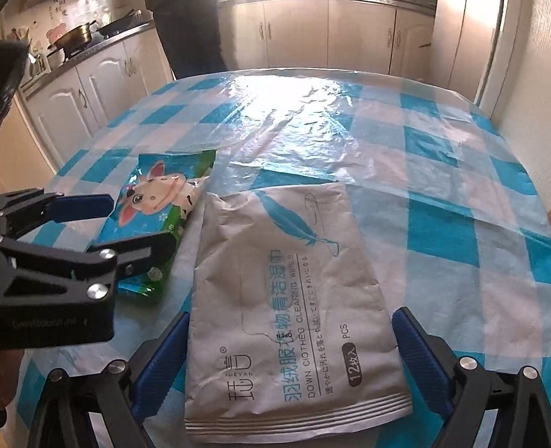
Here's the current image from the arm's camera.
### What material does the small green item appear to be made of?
It appears to be made of shiny plastic film.

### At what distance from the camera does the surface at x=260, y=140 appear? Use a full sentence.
The photo places the surface at x=260, y=140 at a depth of 22.2 cm.

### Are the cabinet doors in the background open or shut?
The cabinet doors are shut.

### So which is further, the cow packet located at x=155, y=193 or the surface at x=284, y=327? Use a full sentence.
Seen from the camera, of the cow packet located at x=155, y=193 and the surface at x=284, y=327 the further one is the cow packet located at x=155, y=193.

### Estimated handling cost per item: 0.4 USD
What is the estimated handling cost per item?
0.4 USD

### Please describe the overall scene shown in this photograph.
Two packets lie on a table with a blue and white checkered surface: a larger pale one with printed text and a smaller green one with a pinkish animal-like picture. Black gripper parts are visible at the left and along the bottom edge. Cabinets and a counter holding cookware appear in the background.

